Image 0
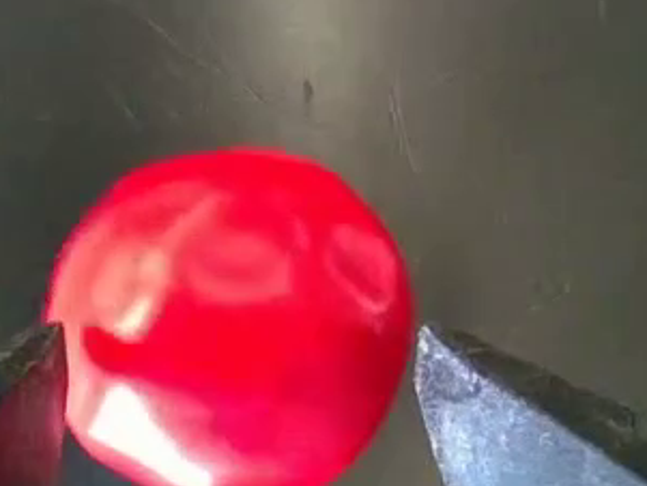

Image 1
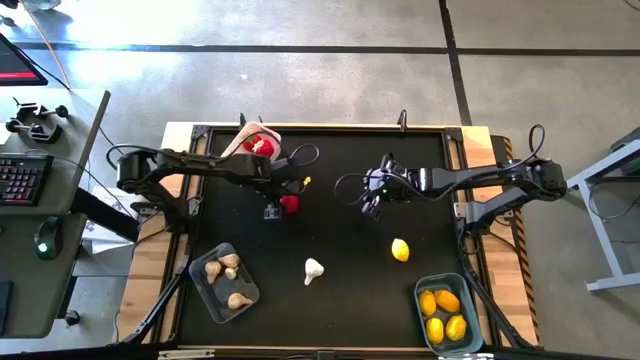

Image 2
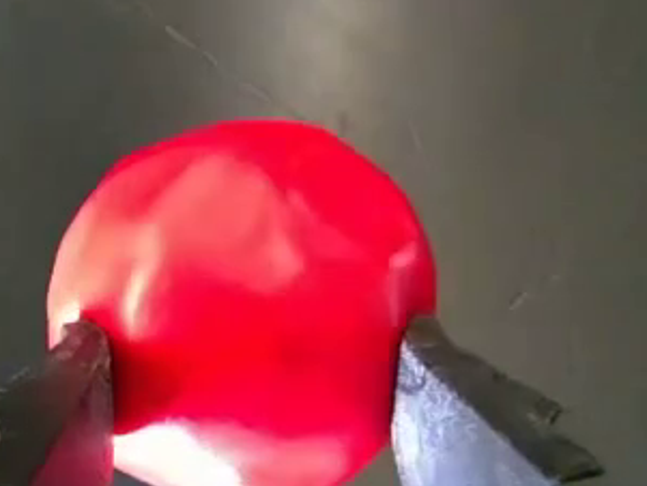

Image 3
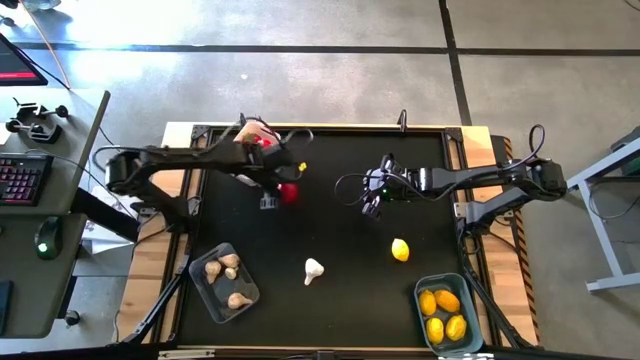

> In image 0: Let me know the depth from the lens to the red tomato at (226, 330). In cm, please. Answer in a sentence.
Its depth is about 10.3 cm.
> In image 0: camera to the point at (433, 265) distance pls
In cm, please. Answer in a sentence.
The camera is 16.6 cm from the point at (433, 265).
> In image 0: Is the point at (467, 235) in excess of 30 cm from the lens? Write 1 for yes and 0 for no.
0
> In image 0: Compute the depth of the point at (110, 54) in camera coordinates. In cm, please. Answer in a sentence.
It's 15.4 cm away.
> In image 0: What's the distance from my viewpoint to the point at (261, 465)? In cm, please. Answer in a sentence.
The depth is 10.7 cm.
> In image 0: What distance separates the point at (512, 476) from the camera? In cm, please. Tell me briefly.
Maybe 8.6 cm.
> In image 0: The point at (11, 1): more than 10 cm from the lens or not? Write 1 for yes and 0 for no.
1
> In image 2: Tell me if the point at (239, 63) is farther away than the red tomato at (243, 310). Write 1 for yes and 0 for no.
1
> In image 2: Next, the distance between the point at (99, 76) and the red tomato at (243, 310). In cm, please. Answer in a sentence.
It comes to 12.0 cm.
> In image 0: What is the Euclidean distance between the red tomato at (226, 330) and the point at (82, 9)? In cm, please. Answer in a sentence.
It's about 9.3 cm.
